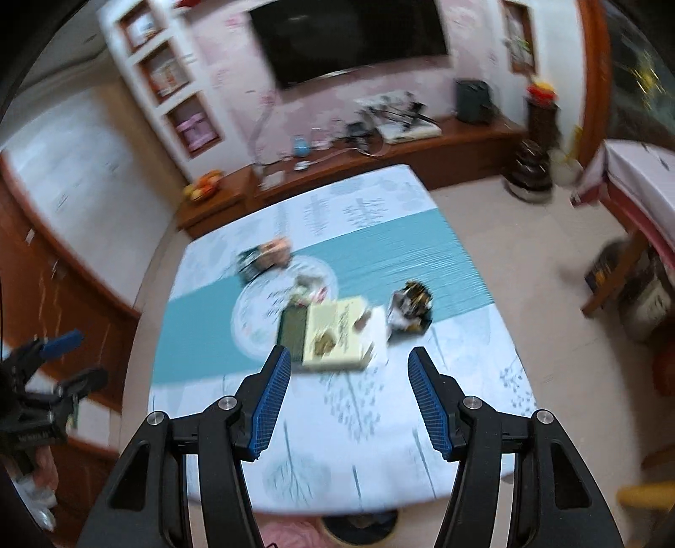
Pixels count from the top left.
- Along the camera's axes, how far is it from the crumpled dark wrapper ball @ (411, 306) to the crumpled green wrapper @ (308, 291) in each of left/right, up/down and forward/back?
- Left by 154mm; up by 17mm; forward by 112mm
- Pretend the robot grabs the crumpled dark wrapper ball and brings it to the green-and-brown carton @ (264, 255). Does the gripper carry it left or right in the frame?
- Left
- If the gripper fingers can only open to 80mm, is the crumpled dark wrapper ball too wide to fit between them?
- No
- The green-and-brown carton @ (264, 255) is fixed in place. Closer to the camera or farther from it: which way does the crumpled dark wrapper ball have to go to reach it?
- Farther
- Hey, the place where the crumpled green wrapper @ (308, 291) is: how would the flat chocolate box @ (333, 333) have to move to get there, in the camera's left/right, up/down and forward/back?
- Left by 49mm; up by 58mm; forward by 87mm
